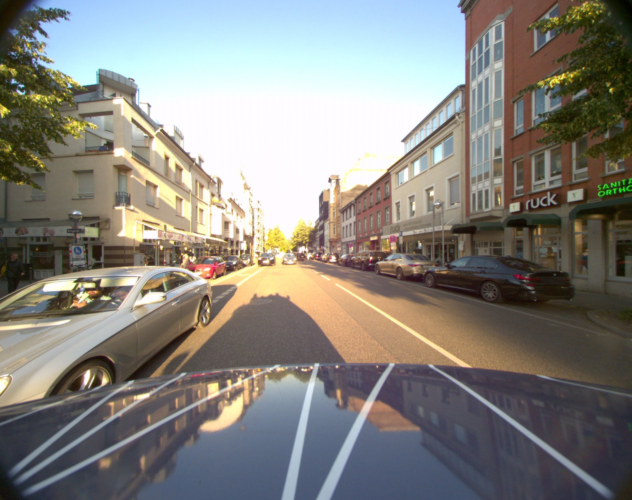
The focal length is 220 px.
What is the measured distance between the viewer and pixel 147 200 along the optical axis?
603 inches

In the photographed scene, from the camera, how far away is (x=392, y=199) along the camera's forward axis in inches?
889

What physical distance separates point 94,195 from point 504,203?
22.2 meters

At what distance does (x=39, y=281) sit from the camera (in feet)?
44.9

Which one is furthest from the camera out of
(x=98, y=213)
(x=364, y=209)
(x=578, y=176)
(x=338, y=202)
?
(x=338, y=202)

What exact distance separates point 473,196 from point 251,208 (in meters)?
47.5

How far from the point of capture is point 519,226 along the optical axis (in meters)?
9.46

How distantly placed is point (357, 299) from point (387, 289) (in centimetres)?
275

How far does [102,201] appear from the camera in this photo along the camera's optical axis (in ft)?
42.0

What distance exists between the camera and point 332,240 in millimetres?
48095

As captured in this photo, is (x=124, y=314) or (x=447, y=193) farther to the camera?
(x=447, y=193)

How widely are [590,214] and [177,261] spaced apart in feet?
82.0

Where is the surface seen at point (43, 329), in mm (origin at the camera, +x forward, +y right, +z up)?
(2540, -3136, -882)

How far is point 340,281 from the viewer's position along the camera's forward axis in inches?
473

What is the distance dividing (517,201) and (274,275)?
14.2 m

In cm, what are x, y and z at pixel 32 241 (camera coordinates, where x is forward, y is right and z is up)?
(1395, -1793, 68)

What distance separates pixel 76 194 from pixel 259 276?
11.8 m

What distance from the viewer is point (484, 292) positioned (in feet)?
22.1

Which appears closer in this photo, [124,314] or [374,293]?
[124,314]

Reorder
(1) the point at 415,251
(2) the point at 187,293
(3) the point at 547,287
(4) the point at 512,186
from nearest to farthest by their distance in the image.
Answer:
(2) the point at 187,293 → (3) the point at 547,287 → (4) the point at 512,186 → (1) the point at 415,251

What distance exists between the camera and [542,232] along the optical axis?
10.7m

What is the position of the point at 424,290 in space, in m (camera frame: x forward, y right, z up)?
(9.66, 4.68, -1.63)

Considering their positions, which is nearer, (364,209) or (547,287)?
(547,287)
